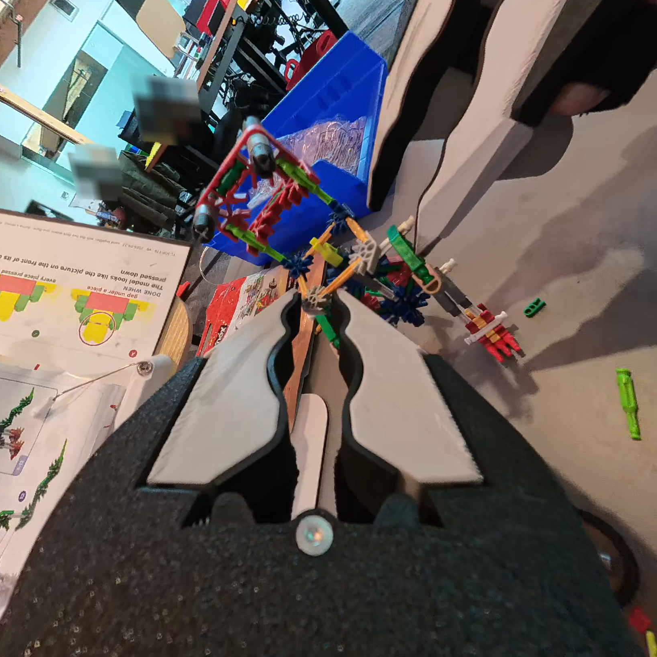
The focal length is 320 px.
Depth-wise, the grey connector at [313, 301] or point [71, 623]: which comes first?
[A] point [71, 623]
[B] the grey connector at [313, 301]
A

The instruction sheet at [39, 297] or the model at [353, 259]: which one is farther away from the camera?
[A] the model
[B] the instruction sheet
B

Can you estimate how far the grey connector at [313, 301] is from the instruction sheet at [39, 297]?
[A] 274 mm
[B] 557 mm
[C] 135 mm
A

How far does point [575, 382] lie from the point of view of this shot?
[A] 114 mm
[B] 204 mm
B

What's the distance from my viewpoint to point [557, 489]?
[A] 33 mm
[B] 17 mm
[C] 63 mm
[D] 9 mm
C

What depth does the camera see point [224, 315] at?
[A] 2222 mm
[B] 598 mm
[C] 1153 mm
[D] 4281 mm
B

